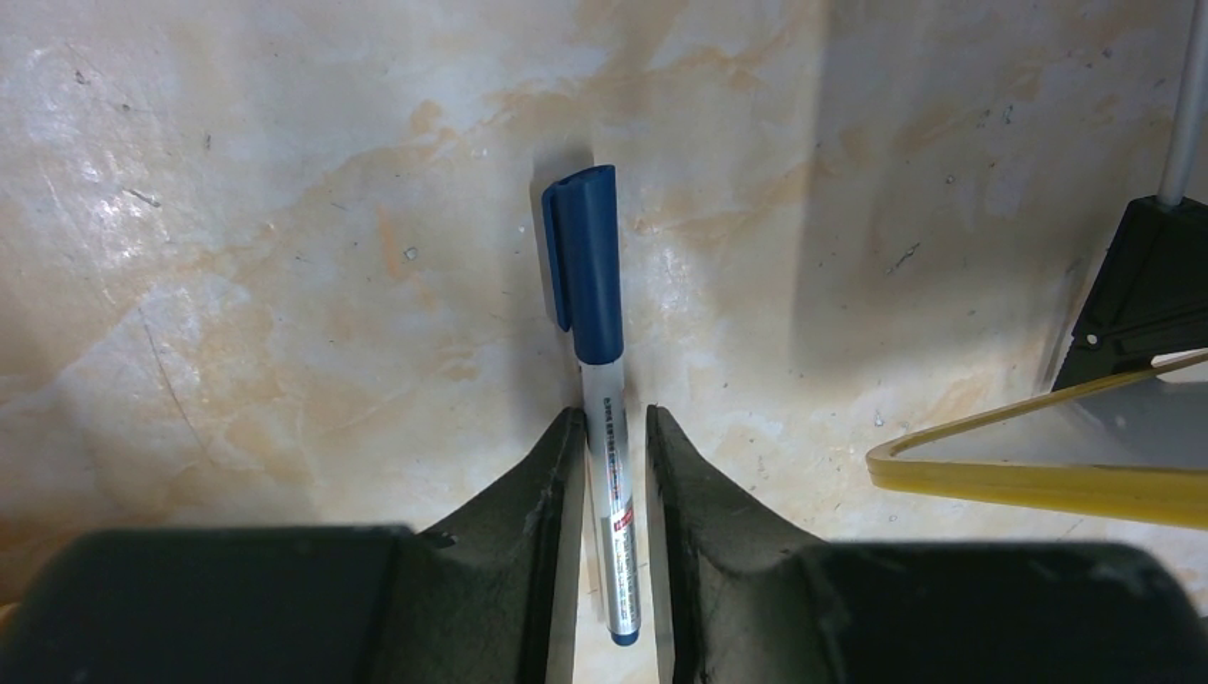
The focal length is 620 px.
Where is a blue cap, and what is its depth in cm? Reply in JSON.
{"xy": [580, 198], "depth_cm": 11.9}
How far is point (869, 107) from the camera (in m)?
0.137
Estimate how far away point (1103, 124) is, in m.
0.157
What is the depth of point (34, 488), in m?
0.124
